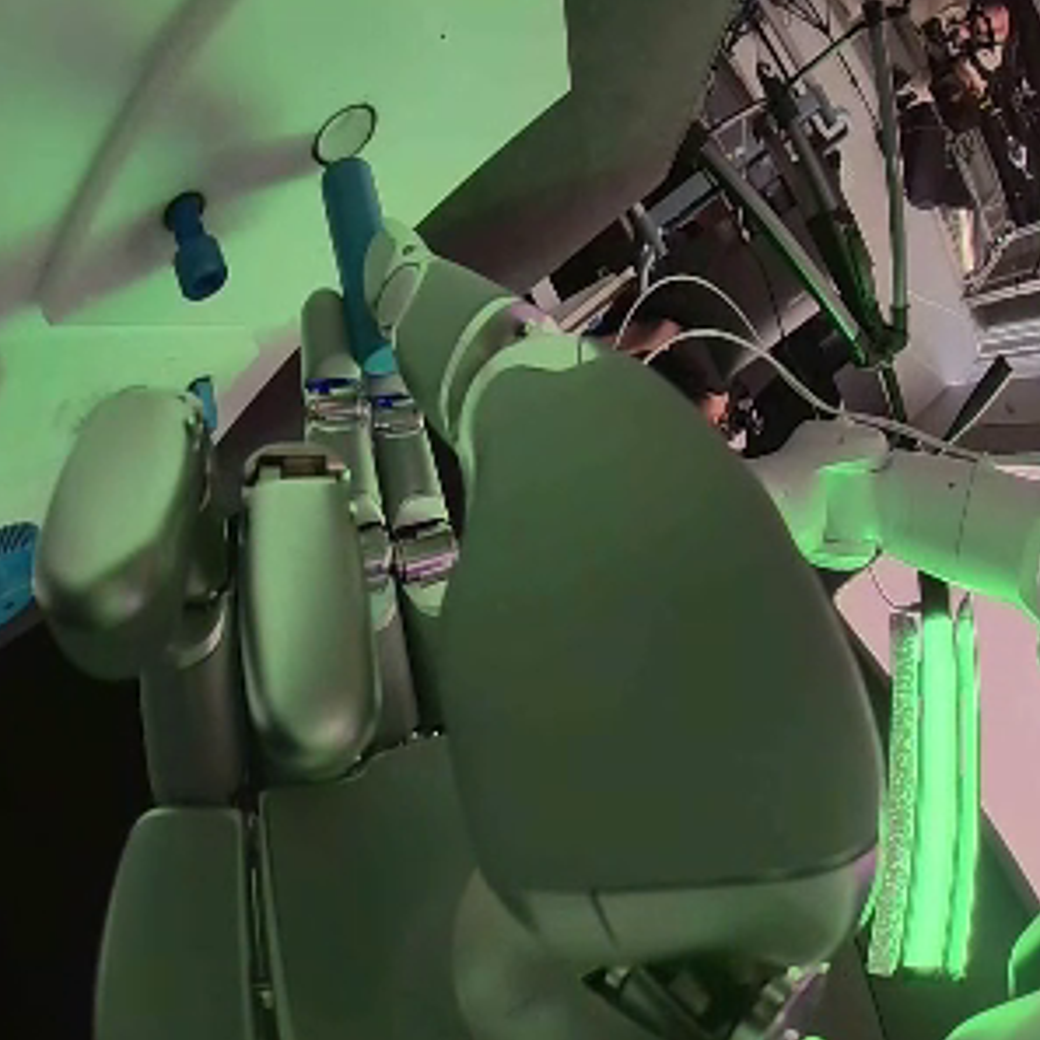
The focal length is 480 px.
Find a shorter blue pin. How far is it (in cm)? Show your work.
Location: (194, 246)
Opposite edges: (184, 195), (207, 301)
Apparent size = sqrt((207 - 184)**2 + (301 - 195)**2) = 108 px
Actual size ~ 2.4 cm
Distance from the camera = focal length * actual size / apparent size = 480 * 2.4 / 108 = 10.7 cm
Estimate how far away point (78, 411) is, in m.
0.129
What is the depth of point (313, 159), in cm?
12.5
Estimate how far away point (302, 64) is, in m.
0.093
